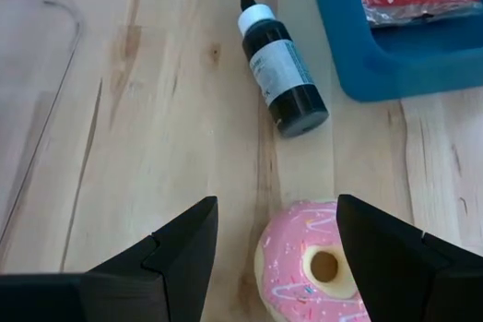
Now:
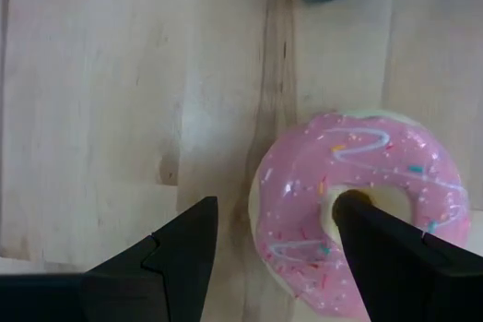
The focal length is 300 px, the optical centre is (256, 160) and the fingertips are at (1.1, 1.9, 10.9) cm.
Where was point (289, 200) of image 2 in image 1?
[282, 256]
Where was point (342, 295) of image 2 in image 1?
out of view
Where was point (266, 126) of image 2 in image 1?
[262, 213]
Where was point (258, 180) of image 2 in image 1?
[261, 246]
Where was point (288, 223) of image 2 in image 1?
[283, 273]
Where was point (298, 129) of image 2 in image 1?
[284, 212]
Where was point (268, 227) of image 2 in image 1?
[270, 276]
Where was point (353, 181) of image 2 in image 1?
[321, 242]
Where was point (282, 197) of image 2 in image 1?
[278, 255]
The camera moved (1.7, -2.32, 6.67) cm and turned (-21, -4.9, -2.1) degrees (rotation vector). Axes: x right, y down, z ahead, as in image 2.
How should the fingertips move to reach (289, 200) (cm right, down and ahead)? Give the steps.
Match in image 1: (282, 256)
Lens distortion: small
With the camera's turn undone = (282, 256) rotated by (21, 4.9, 2.1) degrees = (305, 145)
Disparity in y = 145 − 200 = -55 px
Pixels from centre = 145 − 160 = -15 px
Depth = (focal length × move down − pixels from centre × move ahead) / disparity = (300 × (-2.32) − (-15) × 6.67) / (-55) = (-696 − (-100.05)) / (-55) = -595.95 / (-55) = 10.8 cm
Right of the camera = (x − centre x) × depth / focal length = (289 − 256) × 10.8 / 300 = 1.2 cm
Down from the camera = (y − centre y) × depth / focal length = (200 − 160) × 10.8 / 300 = 1.4 cm
From the fingertips = (right, down, depth) − fingertips = (1.2, 1.4, 10.8) − (1.1, 1.9, 10.9) = (0.1, -0.5, -0.1) cm
Is that point where the fingertips would close? yes
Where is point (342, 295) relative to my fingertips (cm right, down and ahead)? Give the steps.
Match in image 1: out of view, so can't triangulate
Depth ≈ 11.1 cm
Right of the camera = (x − centre x) × depth / focal length = (342 − 256) × 11.1 / 300 = 3.2 cm
Down from the camera = (y − centre y) × depth / focal length = (295 − 160) × 11.1 / 300 = 5.0 cm
From the fingertips = (right, down, depth) − fingertips = (3.2, 5.0, 11.1) − (1.1, 1.9, 10.9) = (2.1, 3.1, 0.2) cm
Is that point where the fingertips would close? no
